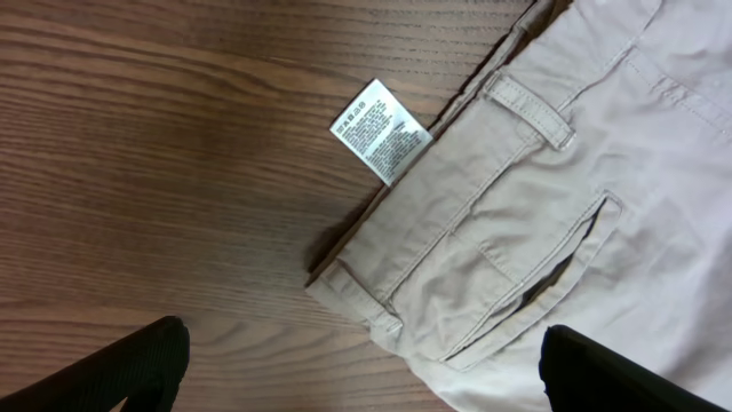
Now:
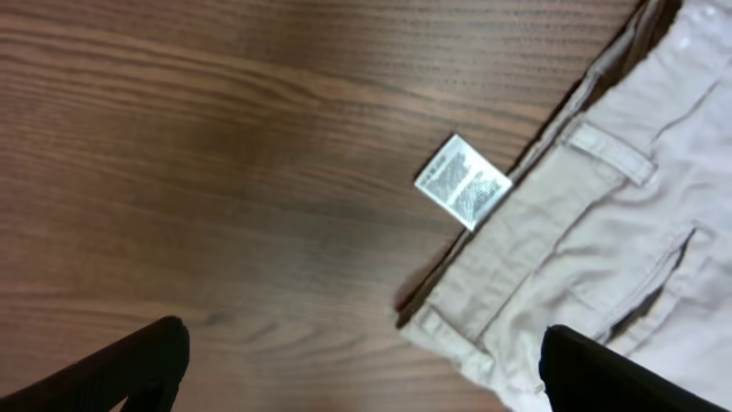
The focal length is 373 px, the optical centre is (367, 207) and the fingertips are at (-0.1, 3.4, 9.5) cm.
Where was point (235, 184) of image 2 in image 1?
[192, 182]
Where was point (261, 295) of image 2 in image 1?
[227, 296]
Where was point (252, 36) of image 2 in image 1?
[203, 25]
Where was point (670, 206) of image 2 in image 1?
[585, 173]
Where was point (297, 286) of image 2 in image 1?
[265, 285]
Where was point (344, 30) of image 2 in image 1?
[301, 19]
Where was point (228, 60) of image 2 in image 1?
[180, 51]
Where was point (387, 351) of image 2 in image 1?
[357, 347]
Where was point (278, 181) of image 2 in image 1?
[238, 177]
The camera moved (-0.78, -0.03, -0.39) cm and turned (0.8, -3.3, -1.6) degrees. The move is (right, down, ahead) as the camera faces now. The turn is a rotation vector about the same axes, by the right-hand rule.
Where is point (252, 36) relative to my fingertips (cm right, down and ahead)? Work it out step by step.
Same point in image 1: (203, 25)
Lens distortion: small
With the camera's turn undone = (203, 25) rotated by (-0.8, 3.3, 1.6) degrees = (234, 31)
Parallax in x = 234 − 252 = -18 px
Pixels from centre = 234 − 367 = -133 px
Depth = (focal length × move right − pixels from centre × move ahead) / parallax = (373 × (-0.78) − (-133) × (-0.39)) / (-18) = (-290.94 − 51.87) / (-18) = -342.81 / (-18) = 19.0 cm
Right of the camera = (x − centre x) × depth / focal length = (252 − 367) × 19.0 / 373 = -5.9 cm
Down from the camera = (y − centre y) × depth / focal length = (36 − 207) × 19.0 / 373 = -8.7 cm
From the fingertips = (right, down, depth) − fingertips = (-5.9, -8.7, 19.0) − (-0.1, 3.4, 9.5) = (-5.8, -12.1, 9.5) cm
Between the fingers? no
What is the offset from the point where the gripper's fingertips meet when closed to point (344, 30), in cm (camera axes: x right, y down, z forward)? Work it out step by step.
Same point in image 1: (301, 19)
Lens distortion: small
With the camera's turn undone = (301, 19) rotated by (-0.8, 3.3, 1.6) degrees = (328, 26)
Parallax in x = 328 − 344 = -16 px
Pixels from centre = 328 − 367 = -39 px
Depth = (focal length × move right − pixels from centre × move ahead) / parallax = (373 × (-0.78) − (-39) × (-0.39)) / (-16) = (-290.94 − 15.21) / (-16) = -306.15 / (-16) = 19.1 cm
Right of the camera = (x − centre x) × depth / focal length = (344 − 367) × 19.1 / 373 = -1.2 cm
Down from the camera = (y − centre y) × depth / focal length = (30 − 207) × 19.1 / 373 = -9.1 cm
From the fingertips = (right, down, depth) − fingertips = (-1.2, -9.1, 19.1) − (-0.1, 3.4, 9.5) = (-1.1, -12.5, 9.6) cm
Between the fingers? no
